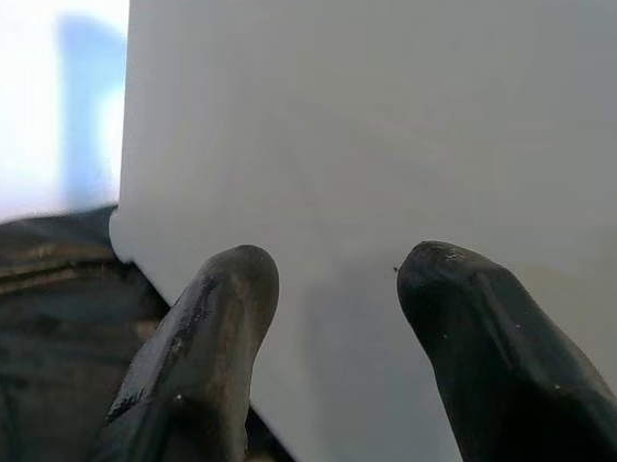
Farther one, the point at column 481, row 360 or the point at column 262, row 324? The point at column 262, row 324
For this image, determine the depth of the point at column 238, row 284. Around 7.7 centimeters
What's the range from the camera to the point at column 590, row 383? Around 5.7 centimeters
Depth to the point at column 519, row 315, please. Around 6.6 centimeters
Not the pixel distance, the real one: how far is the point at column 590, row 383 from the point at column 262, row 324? Around 5.6 centimeters
